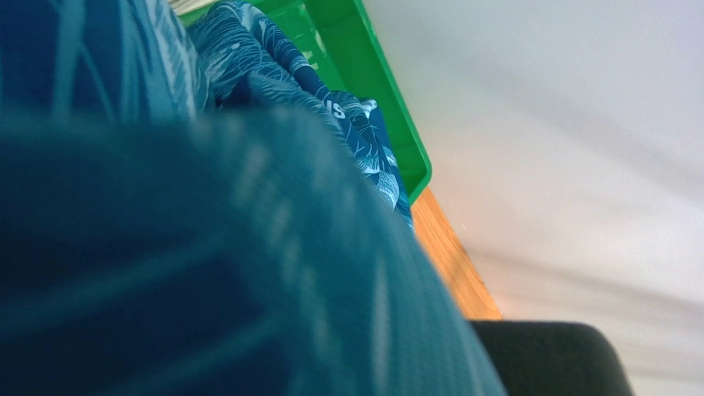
Which of pixel (552,38) and pixel (380,23) is the camera farther from?
1) pixel (380,23)
2) pixel (552,38)
1)
Which of pixel (481,84) and pixel (493,217) is the camera farther from?
1) pixel (493,217)
2) pixel (481,84)
1)
Which of pixel (459,101) and pixel (499,282) is the camera farther from?
1) pixel (459,101)
2) pixel (499,282)
2)
